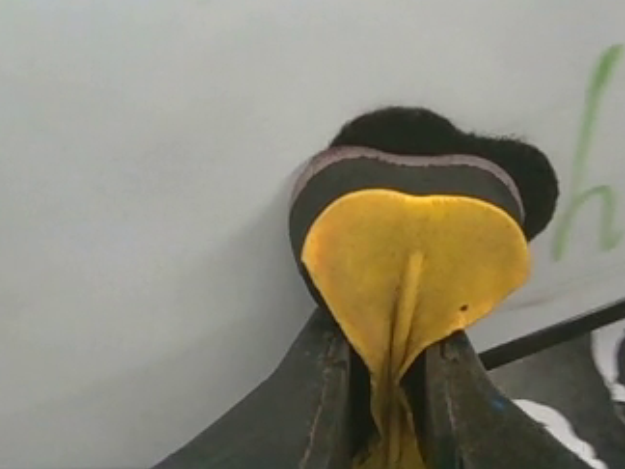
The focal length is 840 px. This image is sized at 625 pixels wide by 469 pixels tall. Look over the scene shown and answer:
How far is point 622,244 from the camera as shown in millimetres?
148

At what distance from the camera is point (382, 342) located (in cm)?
12.3

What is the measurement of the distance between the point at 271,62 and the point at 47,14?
28 mm

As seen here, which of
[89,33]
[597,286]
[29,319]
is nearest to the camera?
[89,33]

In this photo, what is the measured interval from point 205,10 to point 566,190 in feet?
0.220

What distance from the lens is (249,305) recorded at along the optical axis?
0.464 ft

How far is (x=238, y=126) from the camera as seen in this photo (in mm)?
119

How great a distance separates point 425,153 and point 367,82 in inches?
0.62

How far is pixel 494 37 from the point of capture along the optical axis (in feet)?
0.382

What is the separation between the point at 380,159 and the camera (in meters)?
0.120

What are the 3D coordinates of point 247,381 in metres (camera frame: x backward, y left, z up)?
(-0.154, 0.011, -0.027)

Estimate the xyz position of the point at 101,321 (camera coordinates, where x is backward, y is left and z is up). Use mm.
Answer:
(-137, 33, -14)

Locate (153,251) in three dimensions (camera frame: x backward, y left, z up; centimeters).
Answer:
(-13.0, 2.4, -0.3)

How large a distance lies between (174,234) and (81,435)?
0.049 m

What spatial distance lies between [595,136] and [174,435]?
0.306ft

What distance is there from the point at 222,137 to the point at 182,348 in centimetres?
4.2

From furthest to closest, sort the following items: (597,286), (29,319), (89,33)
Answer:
(597,286)
(29,319)
(89,33)

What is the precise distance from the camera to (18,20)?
0.103 meters

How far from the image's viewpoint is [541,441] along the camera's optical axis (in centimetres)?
8.7

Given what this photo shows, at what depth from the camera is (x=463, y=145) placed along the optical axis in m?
0.127

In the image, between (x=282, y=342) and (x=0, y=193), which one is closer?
(x=0, y=193)

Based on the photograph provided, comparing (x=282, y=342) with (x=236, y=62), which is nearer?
(x=236, y=62)

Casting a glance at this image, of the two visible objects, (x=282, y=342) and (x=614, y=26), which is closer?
(x=614, y=26)
